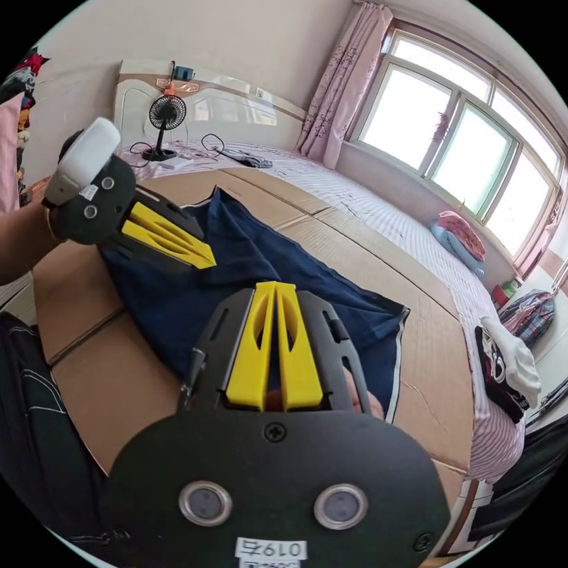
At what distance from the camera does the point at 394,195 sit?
2434 millimetres

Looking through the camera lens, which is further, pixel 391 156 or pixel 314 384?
pixel 391 156

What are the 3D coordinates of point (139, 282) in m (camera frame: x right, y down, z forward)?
(-0.283, -0.003, 0.310)

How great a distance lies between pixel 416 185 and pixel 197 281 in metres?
3.18

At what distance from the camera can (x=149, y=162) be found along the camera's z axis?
803 millimetres

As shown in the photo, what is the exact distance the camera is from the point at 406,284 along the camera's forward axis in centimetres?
68.4

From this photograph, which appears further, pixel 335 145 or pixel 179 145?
pixel 335 145

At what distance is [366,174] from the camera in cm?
247.7

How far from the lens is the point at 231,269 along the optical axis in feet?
1.35

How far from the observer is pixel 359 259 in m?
0.68

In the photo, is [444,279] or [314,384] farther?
[444,279]

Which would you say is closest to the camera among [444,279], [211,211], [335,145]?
[211,211]

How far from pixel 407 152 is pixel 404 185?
0.73 meters

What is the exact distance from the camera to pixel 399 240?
121.9cm

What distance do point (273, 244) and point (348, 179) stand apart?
8.297 ft

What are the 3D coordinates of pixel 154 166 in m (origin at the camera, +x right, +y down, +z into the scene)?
(-0.698, -0.642, 0.773)

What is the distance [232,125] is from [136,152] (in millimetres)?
1141

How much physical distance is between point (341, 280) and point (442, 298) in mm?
660

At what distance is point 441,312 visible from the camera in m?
0.64

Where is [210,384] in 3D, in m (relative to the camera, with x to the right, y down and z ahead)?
(-0.026, 0.037, 0.060)

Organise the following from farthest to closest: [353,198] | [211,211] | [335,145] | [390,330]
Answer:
[335,145], [353,198], [211,211], [390,330]

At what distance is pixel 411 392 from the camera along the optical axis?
12.99 inches

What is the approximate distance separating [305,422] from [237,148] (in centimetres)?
208.8
